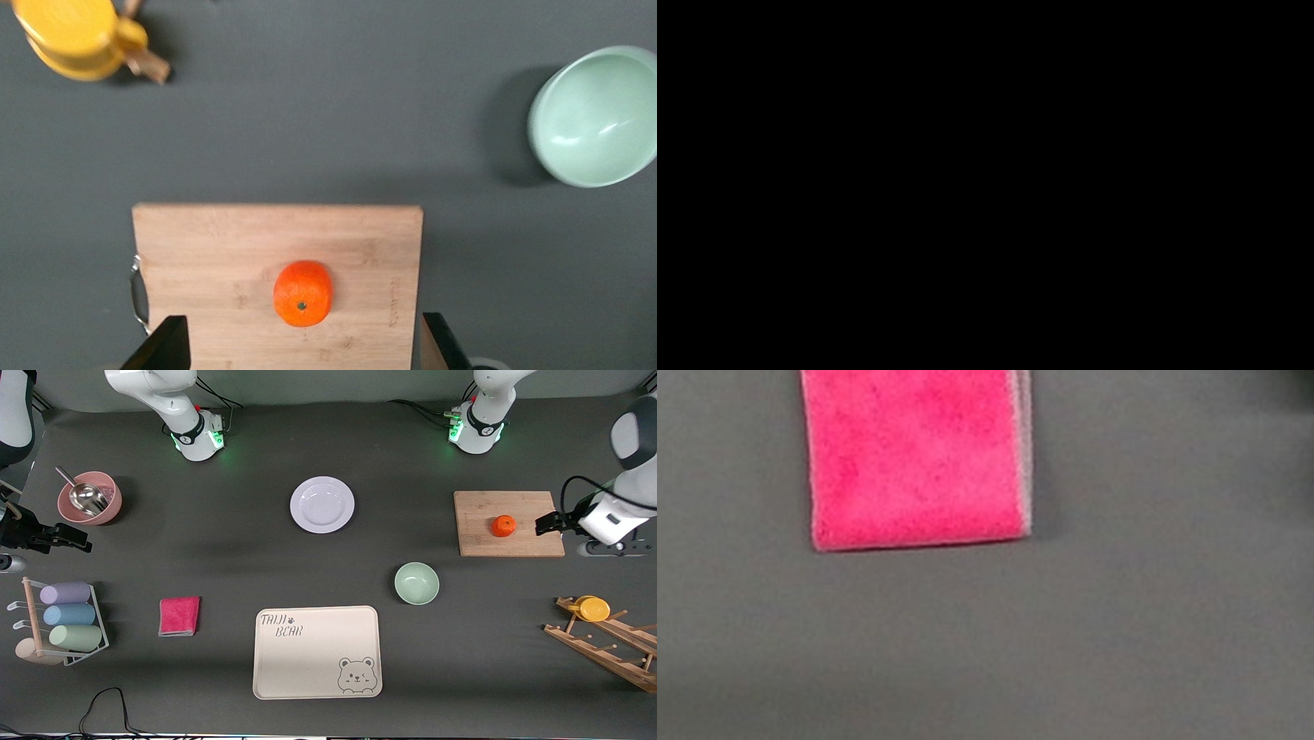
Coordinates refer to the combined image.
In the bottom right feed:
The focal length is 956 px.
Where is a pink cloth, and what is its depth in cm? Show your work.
Position in the image: (916, 437)
Edge pixels: (809, 440), (1032, 427)
Apparent size = sqrt((1032 - 809)**2 + (440 - 427)**2) = 223 px
Actual size ~ 12.1 cm
Depth = focal length * actual size / apparent size = 956 * 12.1 / 223 = 51.9 cm
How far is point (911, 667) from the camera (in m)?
0.56
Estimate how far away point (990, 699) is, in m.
0.56
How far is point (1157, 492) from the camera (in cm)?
53.6
